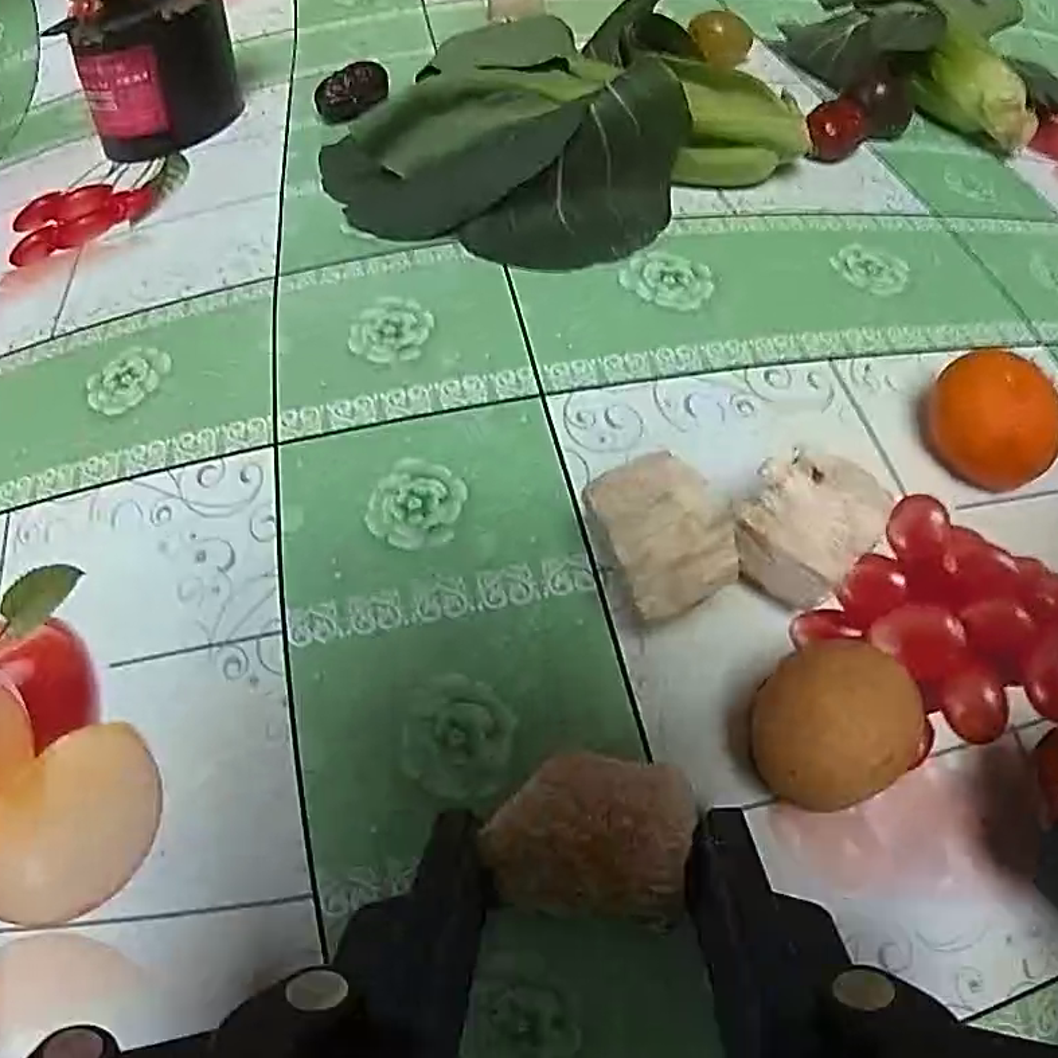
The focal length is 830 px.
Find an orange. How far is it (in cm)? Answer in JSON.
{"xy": [996, 417], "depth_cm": 15.1}
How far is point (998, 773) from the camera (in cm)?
13.6
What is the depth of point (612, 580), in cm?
15.3
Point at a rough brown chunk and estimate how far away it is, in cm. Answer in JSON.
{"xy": [588, 835], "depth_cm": 10.9}
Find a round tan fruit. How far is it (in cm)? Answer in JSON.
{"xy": [836, 726], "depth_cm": 11.9}
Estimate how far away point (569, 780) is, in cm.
11.4
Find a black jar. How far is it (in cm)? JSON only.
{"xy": [157, 65], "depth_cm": 20.3}
